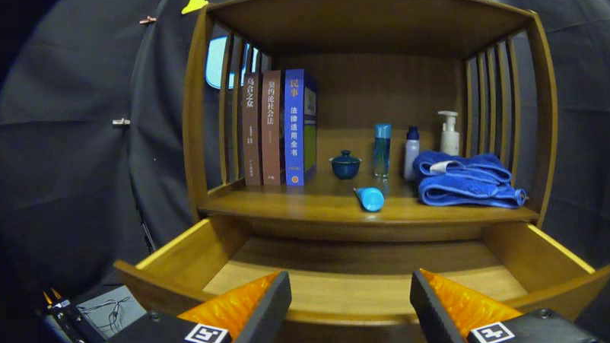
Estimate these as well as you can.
Question: How far back from the lens is the spot at pixel (414,49)? Measure in cm. Use a full sentence.
Answer: The picture puts the spot at pixel (414,49) at a depth of 51.4 cm.

Question: How far into the scene is the cabinet seen at (195,114), counting from the camera? Measure in cm. Use a full sentence.
Answer: The camera sees the cabinet seen at (195,114) at a depth of 35.4 cm.

Question: What is the range offset of the spot at pixel (405,40) behind the folded blue towel seen at (465,185)? Measure in cm. Use a full sentence.
Answer: The spot at pixel (405,40) is more remote from the camera than the folded blue towel seen at (465,185) by 16.1 cm.

Question: the small dark blue lidded cup seen at (345,164) vs the light blue tube seen at (370,198), which is further away
Use a full sentence.
Answer: Between the light blue tube seen at (370,198) and the small dark blue lidded cup seen at (345,164), the one that lies farther from the camera is the small dark blue lidded cup.

Question: Taking depth into account, what's the distance between the pump bottle seen at (449,133) and the spot at pixel (166,129)? Measure in cm. Use a full sentence.
Answer: The actual distance between the pump bottle seen at (449,133) and the spot at pixel (166,129) is close to 118.0 cm.

